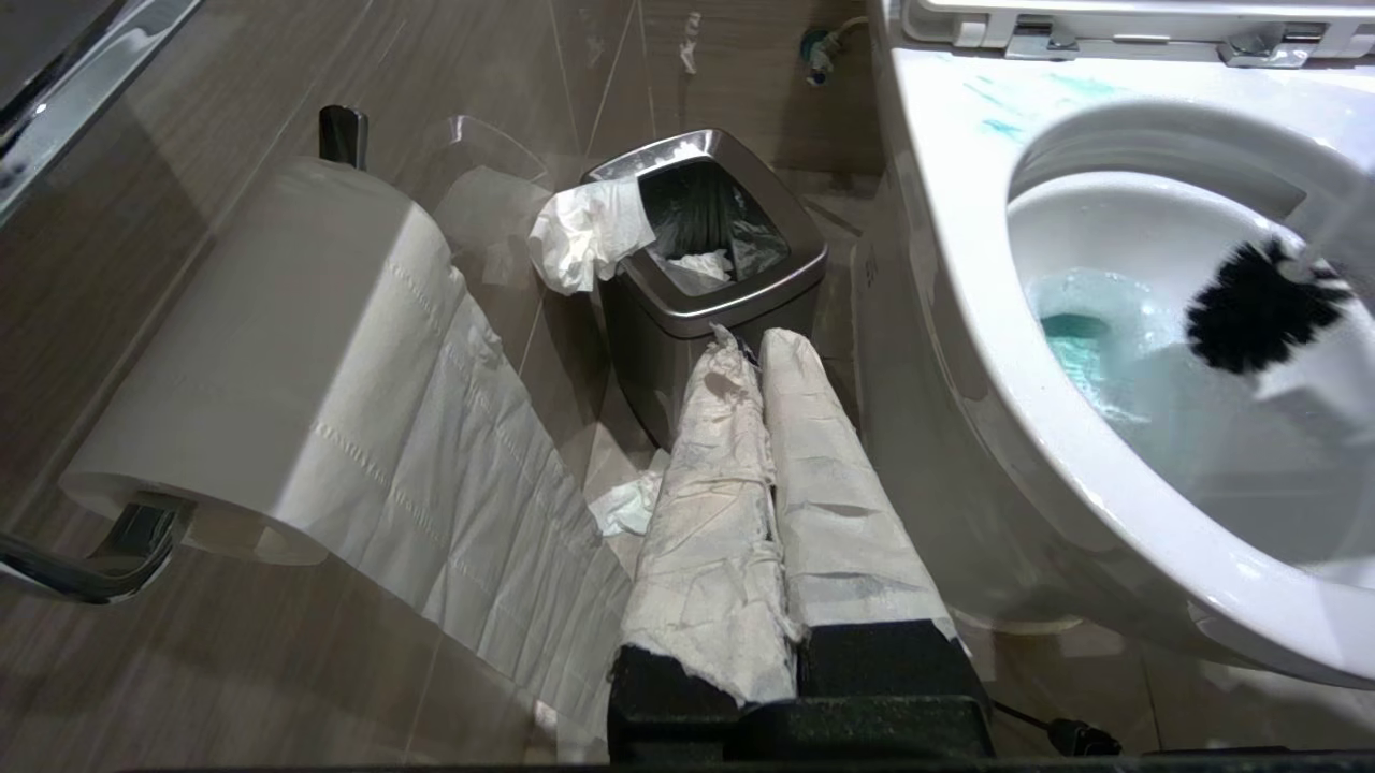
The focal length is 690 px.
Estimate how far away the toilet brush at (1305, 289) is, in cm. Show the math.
Physical span ~ 8.1 cm
Edge pixels: (1268, 241), (1332, 323)
Span in pixels = sqrt((1332 - 1268)**2 + (323 - 241)**2) = 104 px
Distance from the camera = focal length * physical span / span in pixels = 690 * 8.1 / 104 = 53.7 cm
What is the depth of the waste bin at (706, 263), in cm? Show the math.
Physical span ~ 21.9 cm
Edge pixels: (606, 324), (801, 207)
Span in pixels = sqrt((801 - 606)**2 + (324 - 207)**2) = 227 px
Distance from the camera = focal length * physical span / span in pixels = 690 * 21.9 / 227 = 66.6 cm
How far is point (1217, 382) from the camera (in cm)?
54.6
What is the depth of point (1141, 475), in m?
0.36
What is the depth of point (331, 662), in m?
0.35
